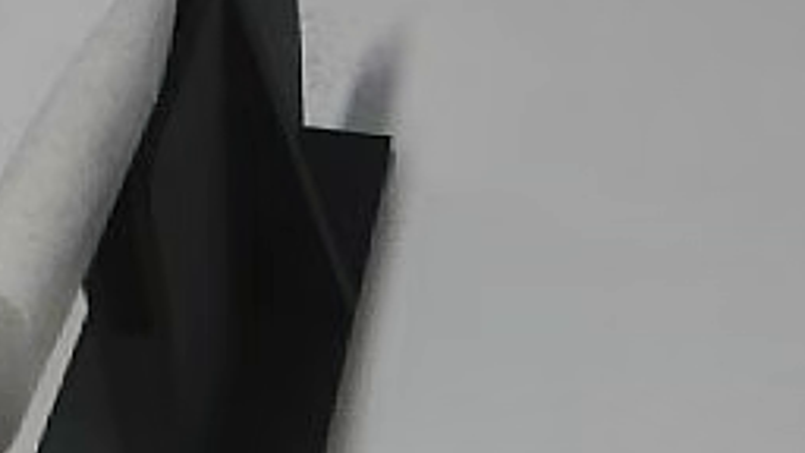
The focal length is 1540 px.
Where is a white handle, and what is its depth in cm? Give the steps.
Position in the image: (7, 303)
Endpoints: (4, 179), (105, 223)
Size in the image = √((105 − 4)² + (223 − 179)²) = 110 px
True size ≈ 2.1 cm
Depth = focal length × true size / size in the image = 1540 × 2.1 / 110 = 29.4 cm
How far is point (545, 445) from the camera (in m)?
0.442
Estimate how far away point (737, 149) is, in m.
0.516
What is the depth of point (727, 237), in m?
0.492
